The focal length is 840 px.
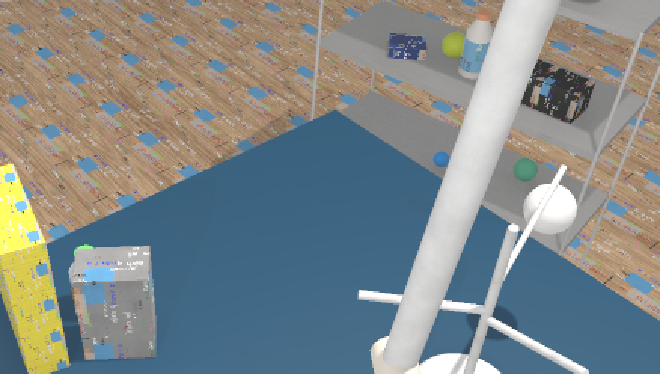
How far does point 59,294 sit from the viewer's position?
1245 mm

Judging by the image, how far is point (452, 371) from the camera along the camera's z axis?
3.873 ft

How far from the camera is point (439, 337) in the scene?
1248 millimetres

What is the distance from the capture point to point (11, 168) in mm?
1098

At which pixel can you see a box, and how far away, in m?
[115,302], 1.088 m

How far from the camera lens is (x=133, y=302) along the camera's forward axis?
1092 mm

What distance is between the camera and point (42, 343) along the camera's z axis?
1088 mm

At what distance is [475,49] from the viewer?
1919 mm

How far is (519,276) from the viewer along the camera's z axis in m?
1.364
